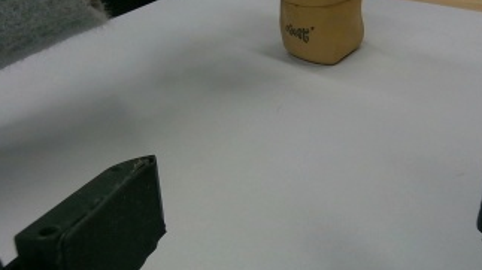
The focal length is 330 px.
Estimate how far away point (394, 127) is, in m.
0.23
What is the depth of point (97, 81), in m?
0.38
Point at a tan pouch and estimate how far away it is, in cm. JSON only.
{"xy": [320, 8], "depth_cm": 27.8}
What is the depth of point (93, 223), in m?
0.06
